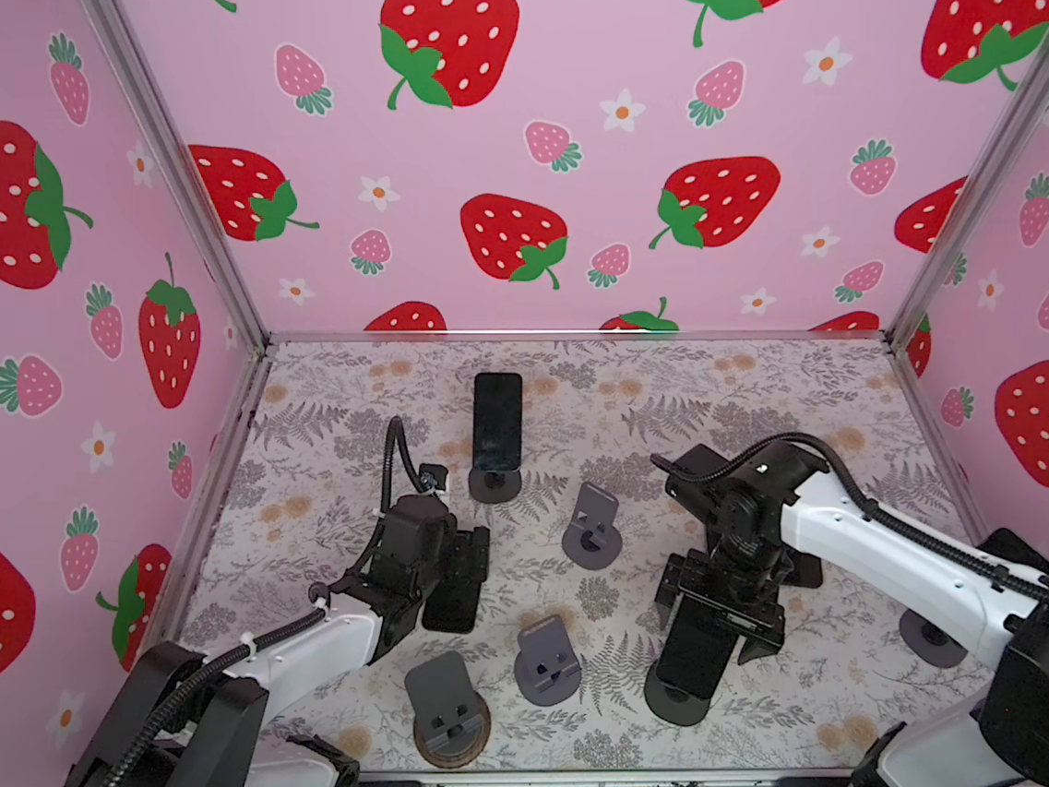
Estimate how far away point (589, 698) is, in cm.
83.9
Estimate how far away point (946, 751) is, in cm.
56.1
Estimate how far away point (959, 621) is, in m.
0.467
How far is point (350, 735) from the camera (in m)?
0.813
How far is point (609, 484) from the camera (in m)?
1.039
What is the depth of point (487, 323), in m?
1.259
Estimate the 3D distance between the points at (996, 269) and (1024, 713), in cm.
79.4
